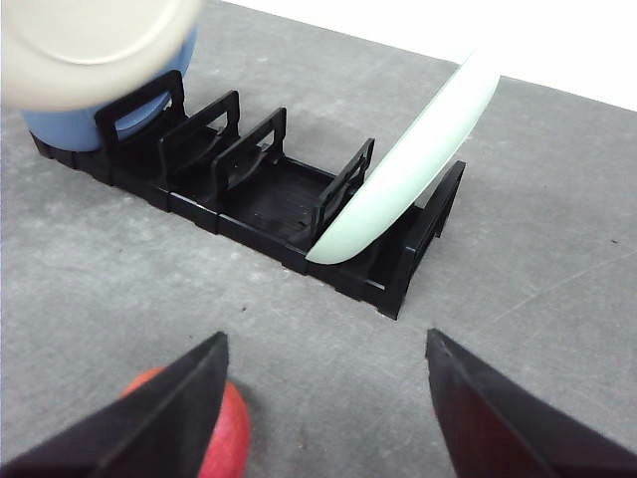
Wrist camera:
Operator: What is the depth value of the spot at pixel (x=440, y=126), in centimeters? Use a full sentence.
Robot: The camera is separated from the spot at pixel (x=440, y=126) by 23.8 cm.
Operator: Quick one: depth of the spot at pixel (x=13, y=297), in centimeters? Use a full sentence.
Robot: From the viewpoint of this photo, the spot at pixel (x=13, y=297) is 34.2 cm away.
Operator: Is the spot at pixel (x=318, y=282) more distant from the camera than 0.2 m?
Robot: yes
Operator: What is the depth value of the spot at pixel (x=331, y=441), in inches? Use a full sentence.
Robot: Looking through the camera, the spot at pixel (x=331, y=441) is about 11.2 in away.
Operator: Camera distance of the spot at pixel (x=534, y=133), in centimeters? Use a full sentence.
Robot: The estimated depth of the spot at pixel (x=534, y=133) from the camera is 55.1 cm.
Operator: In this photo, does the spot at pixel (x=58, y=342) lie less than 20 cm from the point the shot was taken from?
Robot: no
